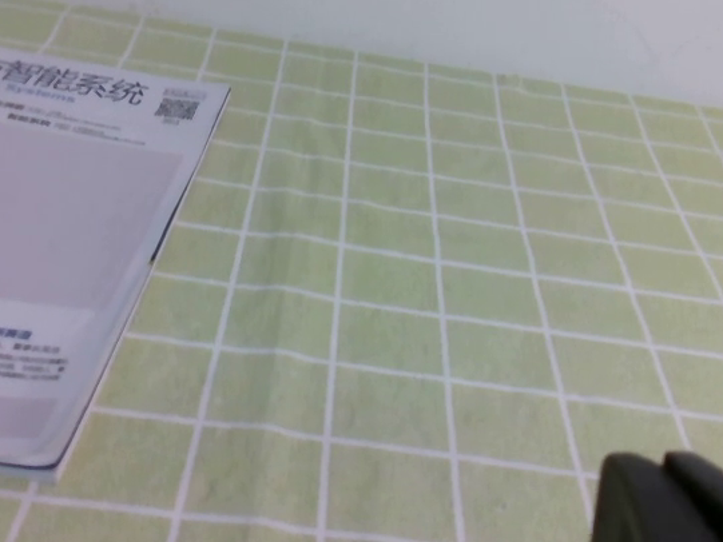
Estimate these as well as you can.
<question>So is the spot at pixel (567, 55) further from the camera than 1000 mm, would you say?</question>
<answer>no</answer>
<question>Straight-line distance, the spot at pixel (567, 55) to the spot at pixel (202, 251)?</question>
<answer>318 mm</answer>
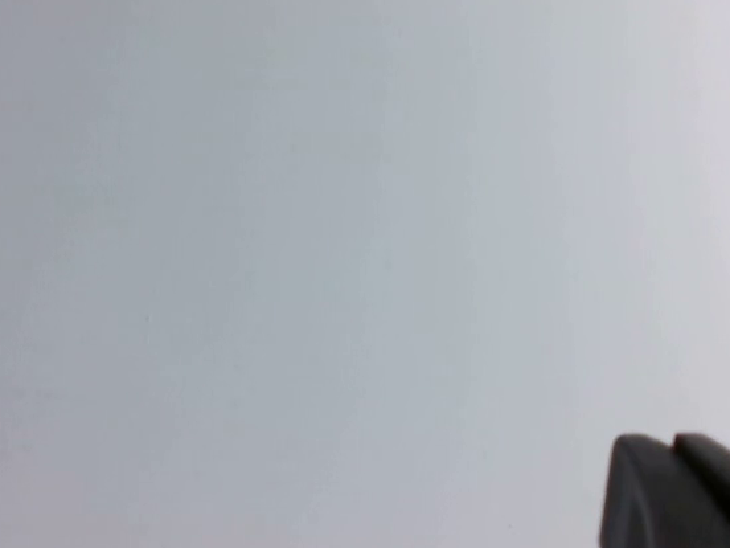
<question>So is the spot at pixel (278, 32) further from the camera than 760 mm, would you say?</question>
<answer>no</answer>
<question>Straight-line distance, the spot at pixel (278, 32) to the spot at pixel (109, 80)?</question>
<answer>112 mm</answer>
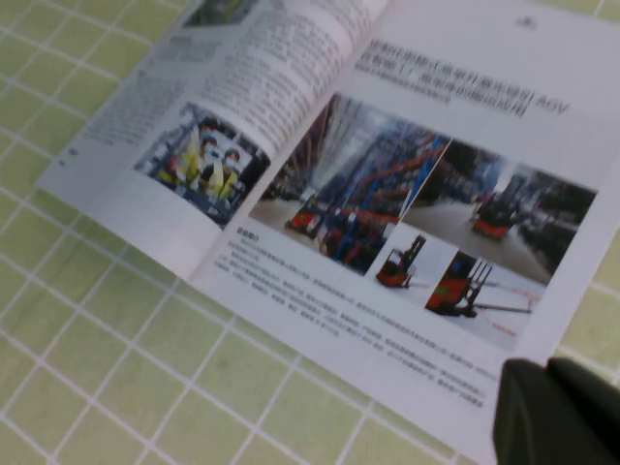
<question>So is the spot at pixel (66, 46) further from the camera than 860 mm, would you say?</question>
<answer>no</answer>
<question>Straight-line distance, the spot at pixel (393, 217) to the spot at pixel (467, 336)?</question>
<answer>83 mm</answer>
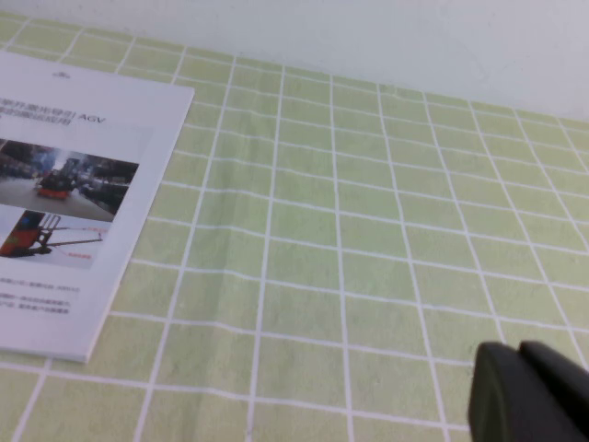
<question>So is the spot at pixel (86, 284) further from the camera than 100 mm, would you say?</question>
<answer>yes</answer>
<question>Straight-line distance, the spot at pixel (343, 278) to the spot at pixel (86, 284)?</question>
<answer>148 mm</answer>
